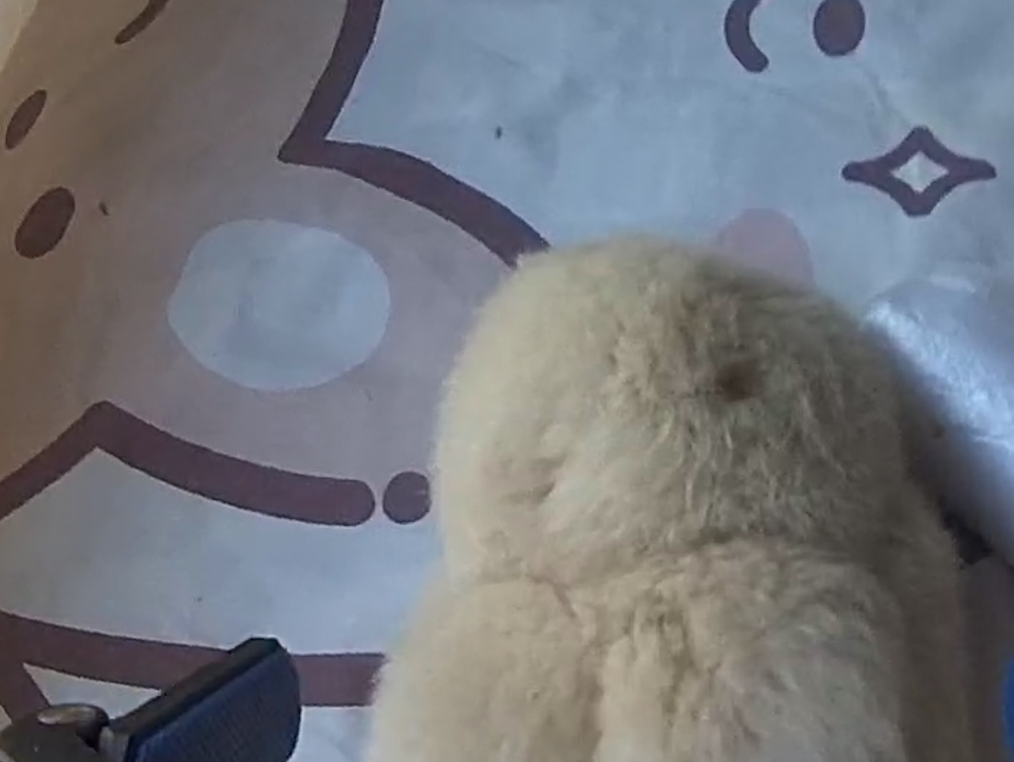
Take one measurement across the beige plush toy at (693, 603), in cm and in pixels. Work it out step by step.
True size ≈ 9.3 cm
Edge pixels: (417, 610), (958, 597)
Apparent size = sqrt((958 - 417)^2 + (610 - 597)^2) = 541 px
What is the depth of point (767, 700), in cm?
14.4
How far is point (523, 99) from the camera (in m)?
0.28
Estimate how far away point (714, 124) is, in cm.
27.3
